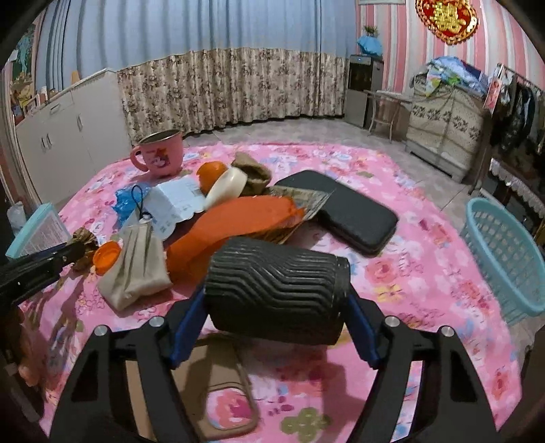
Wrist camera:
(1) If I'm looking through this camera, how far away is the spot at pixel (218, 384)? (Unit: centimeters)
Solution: 10.6 centimeters
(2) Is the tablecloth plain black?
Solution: No, it is pink with a floral pattern.
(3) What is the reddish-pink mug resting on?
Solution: The table with the pink floral cloth
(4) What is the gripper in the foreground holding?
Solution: A black ribbed round object
